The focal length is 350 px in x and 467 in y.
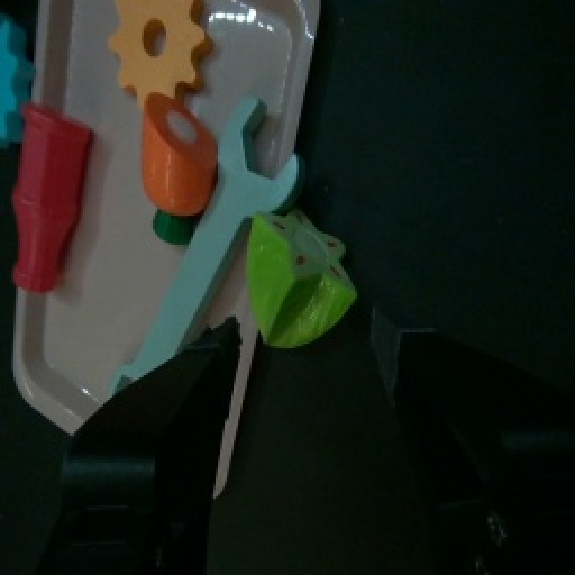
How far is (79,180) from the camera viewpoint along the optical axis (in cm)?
25.5

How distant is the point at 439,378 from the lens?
3.63 inches

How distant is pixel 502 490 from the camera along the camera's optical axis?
71mm

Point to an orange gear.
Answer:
(153, 46)

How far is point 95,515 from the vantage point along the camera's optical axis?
7.0 centimetres

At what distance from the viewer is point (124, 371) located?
24.4cm

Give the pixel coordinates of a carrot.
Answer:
(176, 158)

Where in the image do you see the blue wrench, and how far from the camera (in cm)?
(198,248), 21.7 cm

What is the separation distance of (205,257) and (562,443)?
183mm

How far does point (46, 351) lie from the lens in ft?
0.924

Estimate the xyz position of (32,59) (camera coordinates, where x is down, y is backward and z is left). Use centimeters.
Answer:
(-12.3, -25.1, 18.3)

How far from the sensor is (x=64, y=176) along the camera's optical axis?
240mm

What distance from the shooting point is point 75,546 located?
0.066 m

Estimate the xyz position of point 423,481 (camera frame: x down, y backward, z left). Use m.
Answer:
(0.044, -0.106, -0.041)

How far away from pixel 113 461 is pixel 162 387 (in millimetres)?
22

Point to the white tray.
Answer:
(90,248)
